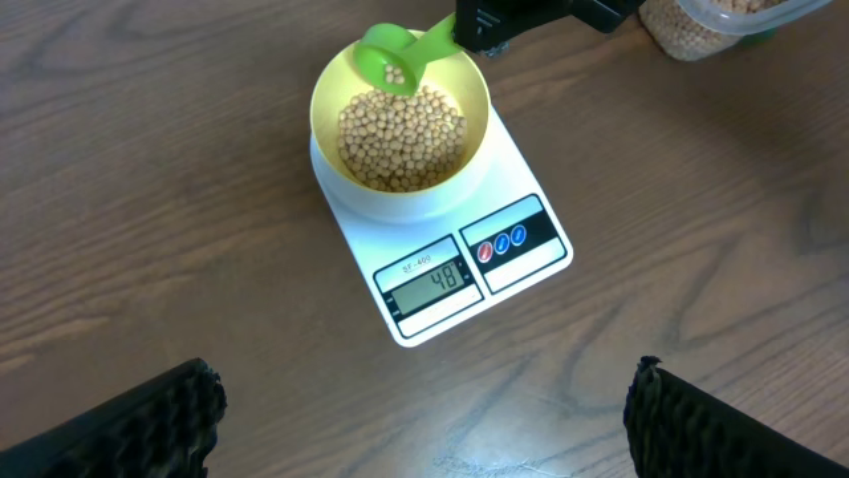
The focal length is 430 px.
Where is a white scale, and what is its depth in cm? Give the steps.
Location: (446, 264)
Endpoints: (358, 265), (534, 177)
Size in pixels = sqrt((534 - 358)^2 + (265 - 177)^2) = 197 px
Physical size: about 15.1 cm
Distance from the camera = focal length * physical size / size in pixels = 430 * 15.1 / 197 = 33.0 cm
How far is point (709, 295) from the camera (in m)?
0.336
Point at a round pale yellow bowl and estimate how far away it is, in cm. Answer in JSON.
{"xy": [453, 75], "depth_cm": 31.0}
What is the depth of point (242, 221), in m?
0.352
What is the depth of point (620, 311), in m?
0.334
